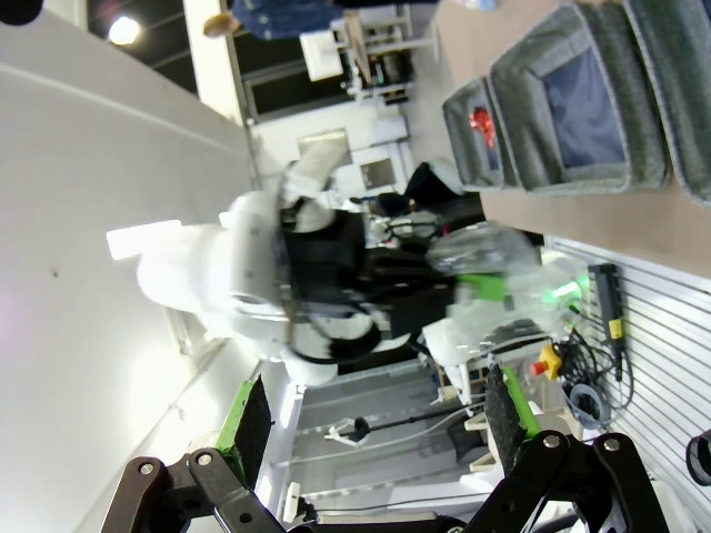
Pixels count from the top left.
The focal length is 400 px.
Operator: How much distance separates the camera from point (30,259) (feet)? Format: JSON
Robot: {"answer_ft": 4.8}
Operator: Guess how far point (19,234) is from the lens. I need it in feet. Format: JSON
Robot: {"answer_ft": 4.6}
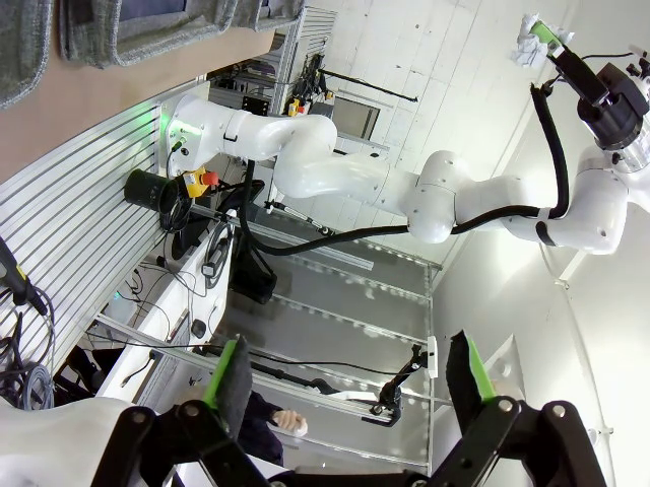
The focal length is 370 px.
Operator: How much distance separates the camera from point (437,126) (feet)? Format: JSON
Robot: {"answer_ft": 11.0}
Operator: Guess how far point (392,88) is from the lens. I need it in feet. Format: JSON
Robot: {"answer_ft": 10.8}
